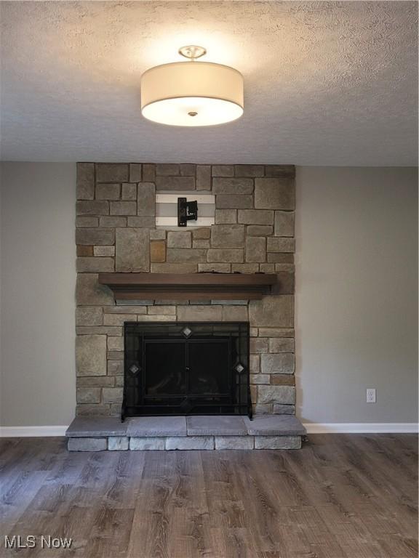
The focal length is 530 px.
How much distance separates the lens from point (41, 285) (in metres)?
4.48

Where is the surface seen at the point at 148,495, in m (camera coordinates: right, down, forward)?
(-0.38, 1.34, 3.28)

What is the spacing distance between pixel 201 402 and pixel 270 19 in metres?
3.28

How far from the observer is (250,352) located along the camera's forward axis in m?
4.55

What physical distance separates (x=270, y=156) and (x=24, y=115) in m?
1.93

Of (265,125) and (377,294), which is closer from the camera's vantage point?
(265,125)

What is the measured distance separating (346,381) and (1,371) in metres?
2.94

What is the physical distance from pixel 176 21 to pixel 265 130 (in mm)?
1554

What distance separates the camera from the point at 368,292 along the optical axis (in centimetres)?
464

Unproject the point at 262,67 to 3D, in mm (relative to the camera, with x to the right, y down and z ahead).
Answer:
(243, -965, 2424)

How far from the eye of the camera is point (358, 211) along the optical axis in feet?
15.2

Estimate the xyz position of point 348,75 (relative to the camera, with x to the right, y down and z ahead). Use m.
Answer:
(0.66, -0.96, 2.51)

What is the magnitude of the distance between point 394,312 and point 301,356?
2.97 ft

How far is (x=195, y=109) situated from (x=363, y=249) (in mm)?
2741

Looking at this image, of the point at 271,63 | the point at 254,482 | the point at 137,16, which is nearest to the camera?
the point at 137,16

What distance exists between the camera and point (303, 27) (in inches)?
80.5

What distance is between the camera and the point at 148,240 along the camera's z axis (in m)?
4.50

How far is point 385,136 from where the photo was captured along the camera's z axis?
3.63 metres

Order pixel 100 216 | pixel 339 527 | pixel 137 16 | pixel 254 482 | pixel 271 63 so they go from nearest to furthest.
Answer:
pixel 137 16, pixel 271 63, pixel 339 527, pixel 254 482, pixel 100 216

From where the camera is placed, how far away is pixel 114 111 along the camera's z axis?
308 centimetres

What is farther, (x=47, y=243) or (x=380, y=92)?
(x=47, y=243)

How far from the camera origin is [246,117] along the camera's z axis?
3.19m

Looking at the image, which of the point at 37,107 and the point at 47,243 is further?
the point at 47,243
